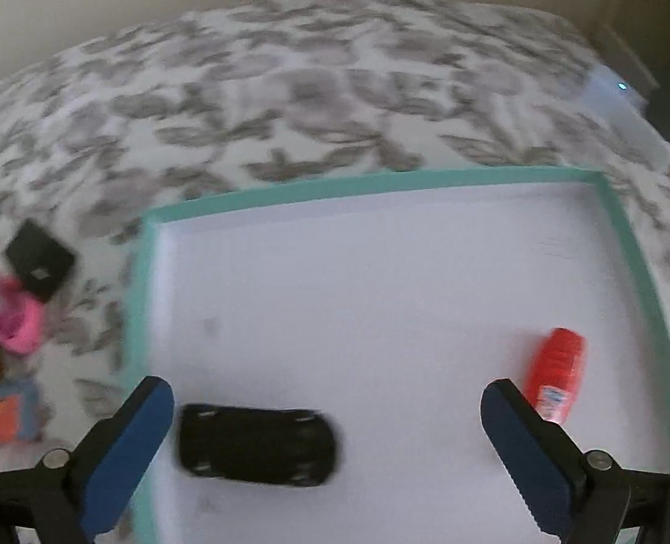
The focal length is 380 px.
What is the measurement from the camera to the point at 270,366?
7.31 inches

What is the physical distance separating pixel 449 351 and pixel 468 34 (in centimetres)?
32.3

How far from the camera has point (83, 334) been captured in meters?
0.20

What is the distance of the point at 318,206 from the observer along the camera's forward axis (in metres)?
0.22

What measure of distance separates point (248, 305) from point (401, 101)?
0.19 m

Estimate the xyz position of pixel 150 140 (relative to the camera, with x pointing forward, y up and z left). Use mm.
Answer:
(257, 104, 145)

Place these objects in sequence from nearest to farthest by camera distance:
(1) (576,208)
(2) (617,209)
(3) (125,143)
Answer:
(2) (617,209), (1) (576,208), (3) (125,143)

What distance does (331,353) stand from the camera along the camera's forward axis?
0.19 metres

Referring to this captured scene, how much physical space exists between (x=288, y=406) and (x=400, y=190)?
0.434 feet

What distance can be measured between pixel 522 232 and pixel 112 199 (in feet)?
0.93

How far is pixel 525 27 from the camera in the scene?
33.0 centimetres

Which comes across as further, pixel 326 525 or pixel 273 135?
pixel 273 135

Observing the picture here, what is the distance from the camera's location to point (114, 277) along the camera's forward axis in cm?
21.2

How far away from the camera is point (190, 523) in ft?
0.50

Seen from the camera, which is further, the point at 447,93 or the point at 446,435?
the point at 447,93

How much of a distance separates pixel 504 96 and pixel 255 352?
0.28 meters

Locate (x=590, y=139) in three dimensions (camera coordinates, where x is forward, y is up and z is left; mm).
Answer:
(255, 114, -222)

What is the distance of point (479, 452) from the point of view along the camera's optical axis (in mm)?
164

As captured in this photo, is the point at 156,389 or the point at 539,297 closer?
the point at 156,389

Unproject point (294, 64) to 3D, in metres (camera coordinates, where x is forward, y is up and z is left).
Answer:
(0.290, 0.181, 0.034)

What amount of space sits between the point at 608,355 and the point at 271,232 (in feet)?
0.72

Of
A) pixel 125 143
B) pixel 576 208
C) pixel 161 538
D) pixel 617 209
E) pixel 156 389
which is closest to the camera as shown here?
pixel 156 389

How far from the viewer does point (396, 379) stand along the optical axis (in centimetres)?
18.2
